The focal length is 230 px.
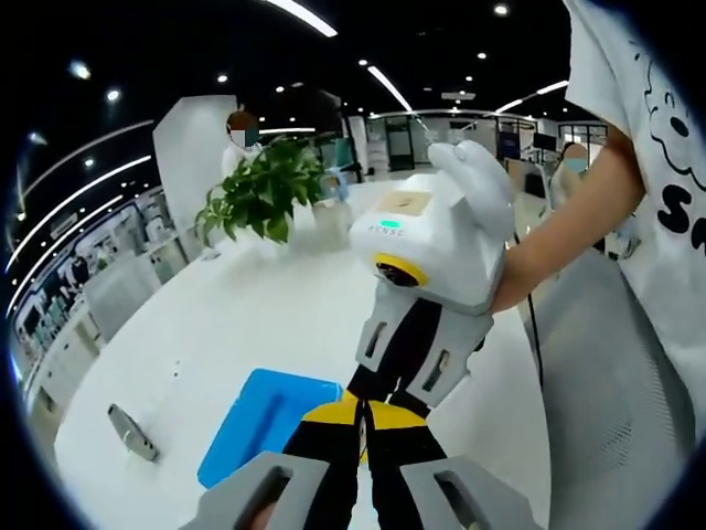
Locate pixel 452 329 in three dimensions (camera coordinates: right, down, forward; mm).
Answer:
(51, 25, 130)

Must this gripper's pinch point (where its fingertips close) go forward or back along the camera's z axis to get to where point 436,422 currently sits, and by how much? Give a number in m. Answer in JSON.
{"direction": "forward", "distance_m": 0.103}

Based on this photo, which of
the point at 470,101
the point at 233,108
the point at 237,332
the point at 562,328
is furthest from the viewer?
the point at 470,101

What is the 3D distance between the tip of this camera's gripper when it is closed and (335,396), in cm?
13.0

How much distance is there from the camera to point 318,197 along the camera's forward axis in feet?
1.948

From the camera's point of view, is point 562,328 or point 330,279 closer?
point 562,328

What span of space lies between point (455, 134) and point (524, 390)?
20.684 ft

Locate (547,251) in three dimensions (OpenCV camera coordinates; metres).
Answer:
(0.145, -0.029, 0.144)

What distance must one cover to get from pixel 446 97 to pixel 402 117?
1226mm

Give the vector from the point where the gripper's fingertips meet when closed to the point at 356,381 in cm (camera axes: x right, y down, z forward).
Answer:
(-1.0, 0.7, 3.6)

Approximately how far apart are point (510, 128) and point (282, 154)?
6304mm

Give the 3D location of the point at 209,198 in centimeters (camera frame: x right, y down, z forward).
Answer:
(-45.6, -25.7, 52.7)

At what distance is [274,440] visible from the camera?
219 millimetres

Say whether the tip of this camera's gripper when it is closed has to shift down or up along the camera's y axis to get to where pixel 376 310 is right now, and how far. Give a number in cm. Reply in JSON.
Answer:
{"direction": "up", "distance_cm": 4.2}

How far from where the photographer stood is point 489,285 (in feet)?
0.331

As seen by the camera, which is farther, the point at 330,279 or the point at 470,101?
the point at 470,101

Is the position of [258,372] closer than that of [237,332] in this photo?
Yes

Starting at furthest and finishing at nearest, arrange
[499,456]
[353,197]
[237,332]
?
1. [353,197]
2. [237,332]
3. [499,456]

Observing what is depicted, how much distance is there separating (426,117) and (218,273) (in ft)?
19.514

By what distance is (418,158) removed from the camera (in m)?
5.066

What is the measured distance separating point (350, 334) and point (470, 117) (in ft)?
21.148

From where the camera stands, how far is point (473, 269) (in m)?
0.095

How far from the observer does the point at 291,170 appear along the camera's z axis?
0.533 m

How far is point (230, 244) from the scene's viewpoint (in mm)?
909

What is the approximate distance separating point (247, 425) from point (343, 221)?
1.780 ft

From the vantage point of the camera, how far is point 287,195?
53.9 cm

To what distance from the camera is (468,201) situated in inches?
3.44
